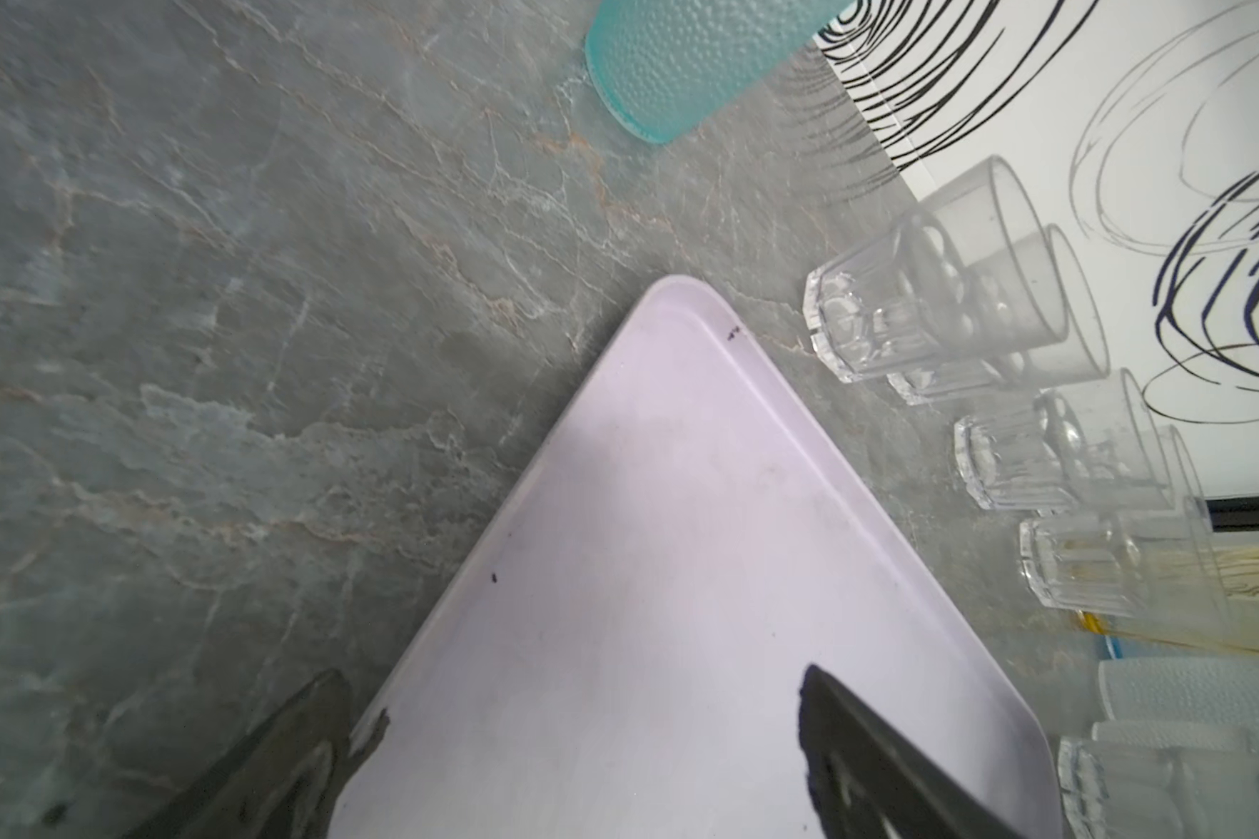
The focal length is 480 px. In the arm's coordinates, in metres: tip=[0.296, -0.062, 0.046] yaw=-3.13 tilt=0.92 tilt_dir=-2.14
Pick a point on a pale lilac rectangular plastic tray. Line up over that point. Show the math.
Pale lilac rectangular plastic tray: pixel (689, 558)
Going straight down, the gripper lands at: (484, 661)
Offset right in the image ≈ 0.079 m
Offset up in the image ≈ 0.024 m
Image right, in the arm's axes = (cos(yaw), sin(yaw)) = (cos(-3.13), sin(-3.13)) = (-1.000, -0.012)
Image up, in the arm's axes = (-sin(yaw), cos(yaw)) = (0.012, -1.000)
Move = offset right · image right + offset up · image up = 0.079 · (-1.000, -0.012) + 0.024 · (0.012, -1.000) = (-0.079, -0.025) m
Target = tip + move = (0.296, -0.062) + (-0.079, -0.025) = (0.217, -0.087) m
Length of the move = √((-0.079)² + (-0.025)²) = 0.083 m
Lined up before moving (within 0.02 m)? 0.083 ≥ 0.02, so no
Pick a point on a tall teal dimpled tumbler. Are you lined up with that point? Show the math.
Tall teal dimpled tumbler: pixel (684, 43)
Going straight down, the gripper lands at: (484, 661)
Offset right in the image ≈ 0.054 m
Offset up in the image ≈ 0.196 m
Image right, in the arm's axes = (cos(yaw), sin(yaw)) = (cos(-3.13), sin(-3.13)) = (-1.000, -0.012)
Image up, in the arm's axes = (-sin(yaw), cos(yaw)) = (0.012, -1.000)
Move = offset right · image right + offset up · image up = 0.054 · (-1.000, -0.012) + 0.196 · (0.012, -1.000) = (-0.052, -0.197) m
Target = tip + move = (0.296, -0.062) + (-0.052, -0.197) = (0.244, -0.259) m
Length of the move = √((-0.052)² + (-0.197)²) = 0.204 m
Lined up (within 0.02 m)? 0.204 ≥ 0.02, so no
